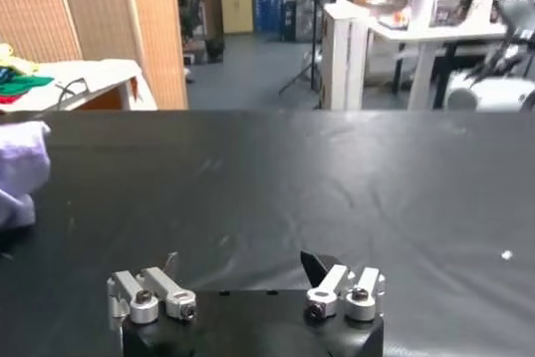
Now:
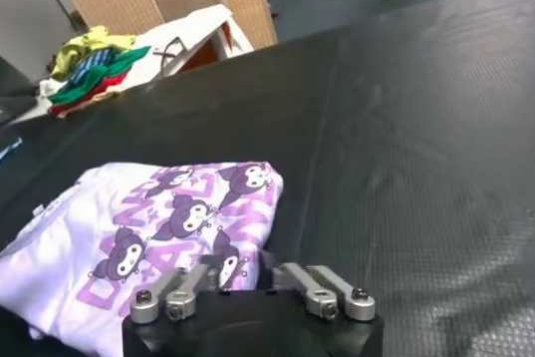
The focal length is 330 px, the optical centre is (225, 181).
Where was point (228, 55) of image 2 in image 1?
[131, 106]
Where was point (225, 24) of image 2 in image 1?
[134, 79]
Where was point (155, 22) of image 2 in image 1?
[72, 54]
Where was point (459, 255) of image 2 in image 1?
[201, 273]
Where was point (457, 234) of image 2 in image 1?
[206, 261]
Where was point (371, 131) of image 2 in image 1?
[191, 189]
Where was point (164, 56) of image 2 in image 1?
[65, 91]
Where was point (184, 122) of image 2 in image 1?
[59, 153]
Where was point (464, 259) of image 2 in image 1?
[202, 275]
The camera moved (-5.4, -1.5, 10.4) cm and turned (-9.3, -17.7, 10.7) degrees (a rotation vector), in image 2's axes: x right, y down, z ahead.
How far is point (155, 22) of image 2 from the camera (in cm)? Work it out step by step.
In image 1: (72, 54)
Lens distortion: small
Without the rotation = (72, 54) rotated by (9.3, 17.7, -10.7) degrees = (153, 26)
Shift in y = 26 − 22 = 4 px, too small to triangulate
Estimated depth ≈ 232.7 cm
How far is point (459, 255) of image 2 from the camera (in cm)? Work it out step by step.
In image 1: (201, 273)
Lens distortion: small
Without the rotation = (201, 273) rotated by (9.3, 17.7, -10.7) degrees = (316, 212)
Shift in x = 316 − 459 = -143 px
Pixels from centre = 316 − 225 = 91 px
Depth = (focal length × move right − pixels from centre × move ahead) ÷ shift = (330 × (-5.4) − 91 × 10.4) ÷ (-143) = (-1782 − 946.4) ÷ (-143) = -2728.4 ÷ (-143) = 19.1 cm
